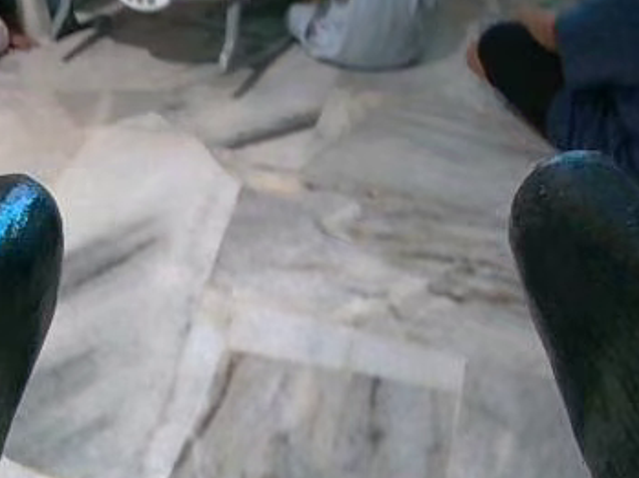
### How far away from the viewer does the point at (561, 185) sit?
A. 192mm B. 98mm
B. 98mm

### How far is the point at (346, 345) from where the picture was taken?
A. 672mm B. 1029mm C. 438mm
B. 1029mm

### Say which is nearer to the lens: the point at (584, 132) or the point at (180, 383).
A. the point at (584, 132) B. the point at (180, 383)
B. the point at (180, 383)

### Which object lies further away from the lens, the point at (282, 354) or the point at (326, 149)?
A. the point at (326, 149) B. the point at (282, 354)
A. the point at (326, 149)

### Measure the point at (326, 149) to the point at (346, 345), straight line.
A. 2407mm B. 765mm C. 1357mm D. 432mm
D. 432mm

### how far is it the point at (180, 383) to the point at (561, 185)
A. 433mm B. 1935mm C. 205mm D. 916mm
D. 916mm

